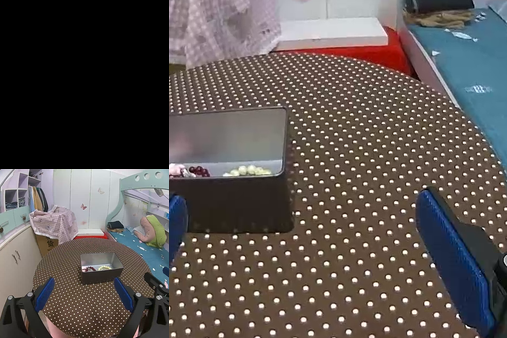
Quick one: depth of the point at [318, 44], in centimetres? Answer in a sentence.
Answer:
Its depth is about 144.7 cm.
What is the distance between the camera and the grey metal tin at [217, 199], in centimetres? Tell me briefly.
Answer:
25.0 cm from the camera.
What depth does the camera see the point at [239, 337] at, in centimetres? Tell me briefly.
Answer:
Around 21.2 cm.
